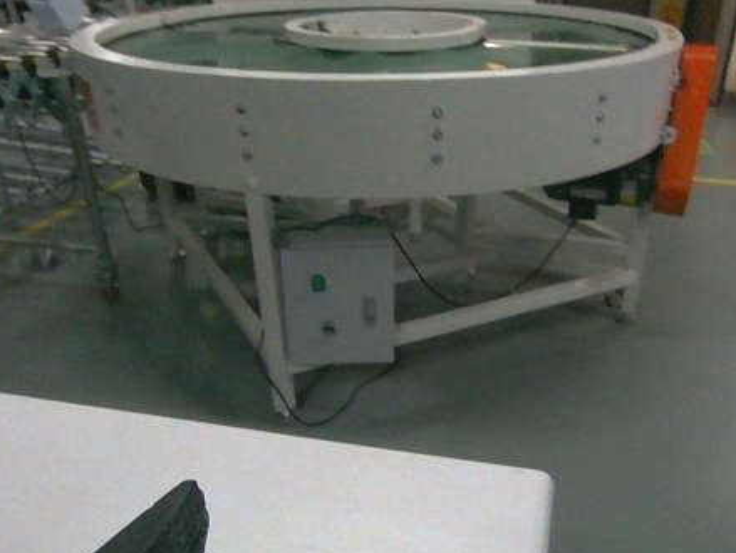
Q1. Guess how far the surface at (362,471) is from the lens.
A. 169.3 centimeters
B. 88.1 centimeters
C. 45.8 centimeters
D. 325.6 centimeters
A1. C

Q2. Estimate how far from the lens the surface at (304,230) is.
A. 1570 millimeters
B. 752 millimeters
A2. A

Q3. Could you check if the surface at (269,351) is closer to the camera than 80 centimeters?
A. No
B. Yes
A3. A

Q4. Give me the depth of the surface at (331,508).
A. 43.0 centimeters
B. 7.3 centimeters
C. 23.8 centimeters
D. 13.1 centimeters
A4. A

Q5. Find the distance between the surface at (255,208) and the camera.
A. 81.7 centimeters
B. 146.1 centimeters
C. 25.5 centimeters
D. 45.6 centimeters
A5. B

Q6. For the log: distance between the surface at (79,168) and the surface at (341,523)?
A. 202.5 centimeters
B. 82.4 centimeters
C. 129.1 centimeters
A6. A

